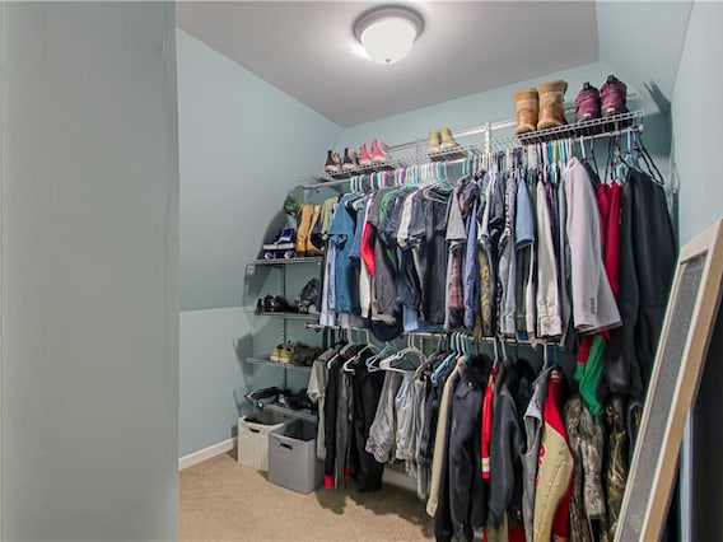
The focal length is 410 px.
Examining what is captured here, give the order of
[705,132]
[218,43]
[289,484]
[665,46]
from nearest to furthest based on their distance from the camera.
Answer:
[705,132] < [665,46] < [218,43] < [289,484]

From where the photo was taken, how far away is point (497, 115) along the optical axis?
2.59m

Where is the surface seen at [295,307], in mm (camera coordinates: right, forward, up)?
(-508, 3093, -278)

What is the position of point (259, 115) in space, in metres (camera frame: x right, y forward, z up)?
(-0.63, 2.46, 0.95)

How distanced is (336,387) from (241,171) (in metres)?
1.49

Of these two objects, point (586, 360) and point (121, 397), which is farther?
point (586, 360)

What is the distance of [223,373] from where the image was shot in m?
3.12

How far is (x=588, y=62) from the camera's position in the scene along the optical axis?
2.30m

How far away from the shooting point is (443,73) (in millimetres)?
2364

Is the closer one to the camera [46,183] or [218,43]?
[46,183]

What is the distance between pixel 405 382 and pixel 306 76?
184 centimetres

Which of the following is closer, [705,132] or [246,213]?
[705,132]

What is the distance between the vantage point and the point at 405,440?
215cm

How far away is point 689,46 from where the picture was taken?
1.29m

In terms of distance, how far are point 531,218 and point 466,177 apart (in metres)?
0.46

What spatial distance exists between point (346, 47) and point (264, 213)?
129 centimetres

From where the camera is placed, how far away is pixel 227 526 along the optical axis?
2111mm

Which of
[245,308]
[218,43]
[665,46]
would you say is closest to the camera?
[665,46]

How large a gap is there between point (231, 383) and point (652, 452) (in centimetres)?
282

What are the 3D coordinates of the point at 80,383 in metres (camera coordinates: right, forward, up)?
(-0.35, 0.49, -0.14)

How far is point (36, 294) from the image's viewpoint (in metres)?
0.45

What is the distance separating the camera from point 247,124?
2.43 metres

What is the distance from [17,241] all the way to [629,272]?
1845 mm
